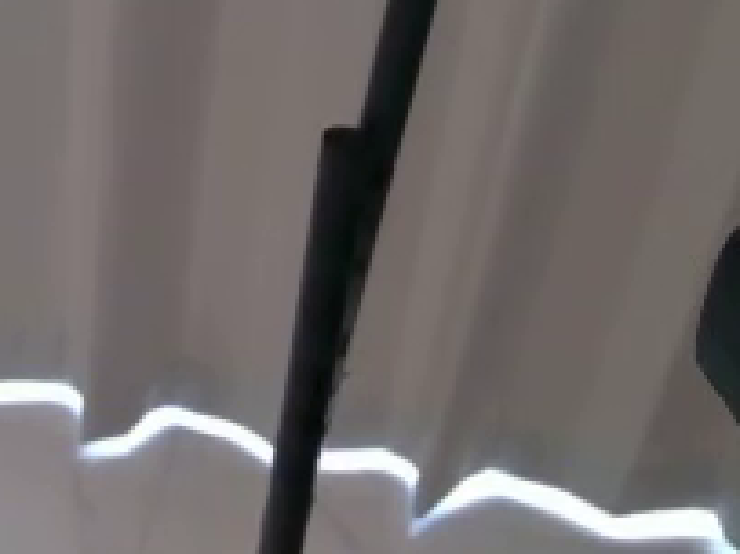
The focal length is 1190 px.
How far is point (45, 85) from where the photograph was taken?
128.2 cm

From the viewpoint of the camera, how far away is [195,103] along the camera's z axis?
1.305 m

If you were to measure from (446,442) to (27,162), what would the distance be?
0.597 m

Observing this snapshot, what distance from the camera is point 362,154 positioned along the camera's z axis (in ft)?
1.664

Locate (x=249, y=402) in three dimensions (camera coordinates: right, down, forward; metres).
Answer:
(-0.155, 0.158, 1.484)

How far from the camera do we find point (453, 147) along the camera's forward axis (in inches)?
51.11

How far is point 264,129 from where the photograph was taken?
1308 mm

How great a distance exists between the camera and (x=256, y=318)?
4.696 feet

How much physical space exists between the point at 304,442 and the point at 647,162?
31.46 inches

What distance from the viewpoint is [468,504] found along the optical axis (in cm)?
149.4

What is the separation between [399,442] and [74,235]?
47.3cm

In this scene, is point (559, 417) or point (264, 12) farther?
point (559, 417)

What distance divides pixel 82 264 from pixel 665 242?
64.6 centimetres

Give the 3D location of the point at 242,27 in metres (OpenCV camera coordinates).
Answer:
(-0.138, -0.264, 1.254)

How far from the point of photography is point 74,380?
145.5 cm

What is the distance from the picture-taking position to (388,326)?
141.7 centimetres

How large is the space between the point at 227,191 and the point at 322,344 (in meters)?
0.832

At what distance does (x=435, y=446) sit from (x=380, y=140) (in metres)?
0.979

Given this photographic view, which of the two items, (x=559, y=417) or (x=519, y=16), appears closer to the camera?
(x=519, y=16)

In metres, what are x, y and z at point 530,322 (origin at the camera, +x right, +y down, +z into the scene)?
(0.174, 0.052, 1.404)
